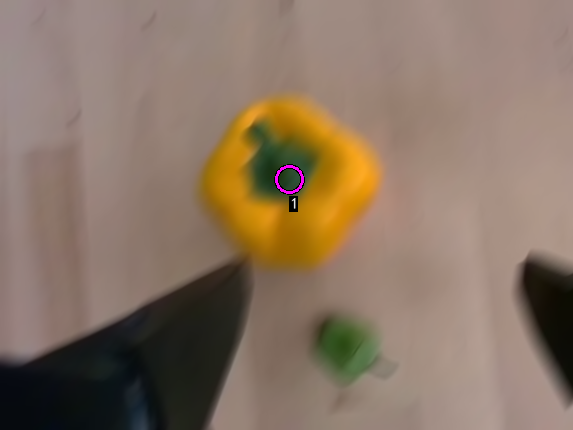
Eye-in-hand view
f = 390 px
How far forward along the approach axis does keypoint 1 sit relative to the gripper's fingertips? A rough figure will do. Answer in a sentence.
Counting only the direction the gripper points, keypoint 1 is ahead of the jaw tips by 0.05 m.
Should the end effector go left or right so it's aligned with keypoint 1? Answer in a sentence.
Aligning the TCP with keypoint 1 requires a shift to the left.
